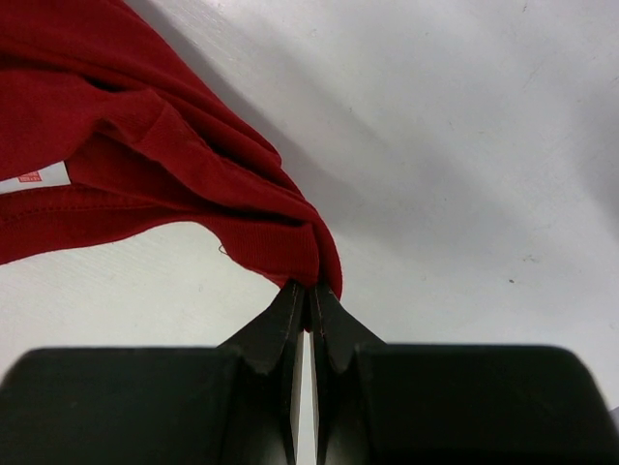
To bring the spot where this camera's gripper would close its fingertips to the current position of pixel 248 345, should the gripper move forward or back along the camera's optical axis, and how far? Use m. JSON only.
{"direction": "back", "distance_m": 0.069}

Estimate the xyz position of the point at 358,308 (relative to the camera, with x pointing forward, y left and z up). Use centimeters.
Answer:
(23.2, -3.2, -4.7)

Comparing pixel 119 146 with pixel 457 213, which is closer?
pixel 119 146

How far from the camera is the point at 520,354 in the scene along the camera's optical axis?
0.033 meters

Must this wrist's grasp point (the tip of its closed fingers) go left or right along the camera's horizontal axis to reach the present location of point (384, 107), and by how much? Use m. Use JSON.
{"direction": "right", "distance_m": 0.034}

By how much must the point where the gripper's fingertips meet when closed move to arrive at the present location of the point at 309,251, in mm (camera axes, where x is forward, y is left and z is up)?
(-4, -1, 13)

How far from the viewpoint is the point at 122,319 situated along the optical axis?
0.233 m

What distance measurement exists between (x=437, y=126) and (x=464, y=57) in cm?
3.0

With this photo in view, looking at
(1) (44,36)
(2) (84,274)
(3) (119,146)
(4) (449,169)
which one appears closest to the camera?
(1) (44,36)

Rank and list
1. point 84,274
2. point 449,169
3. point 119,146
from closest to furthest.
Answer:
point 119,146, point 449,169, point 84,274

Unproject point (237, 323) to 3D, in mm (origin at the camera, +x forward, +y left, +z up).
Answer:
(237, 43, -57)

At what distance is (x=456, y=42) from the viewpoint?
15.4 centimetres

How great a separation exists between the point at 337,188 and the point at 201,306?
0.110m

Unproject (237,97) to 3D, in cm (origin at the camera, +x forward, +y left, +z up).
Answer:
(16.4, 3.0, 5.7)

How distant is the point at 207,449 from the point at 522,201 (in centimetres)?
20.4

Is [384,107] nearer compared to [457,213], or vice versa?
[384,107]

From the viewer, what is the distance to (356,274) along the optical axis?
21.8cm

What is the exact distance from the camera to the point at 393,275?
219 mm

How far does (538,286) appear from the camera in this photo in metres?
0.226

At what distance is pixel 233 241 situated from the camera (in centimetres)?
15.9

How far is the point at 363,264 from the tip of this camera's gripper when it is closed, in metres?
0.072

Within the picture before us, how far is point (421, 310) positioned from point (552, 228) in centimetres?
8.6

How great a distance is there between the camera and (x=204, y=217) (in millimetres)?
164

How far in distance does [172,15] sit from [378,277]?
0.162 m

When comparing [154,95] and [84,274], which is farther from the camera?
[84,274]

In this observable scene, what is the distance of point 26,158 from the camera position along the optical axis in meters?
0.146

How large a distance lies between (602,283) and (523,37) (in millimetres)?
158
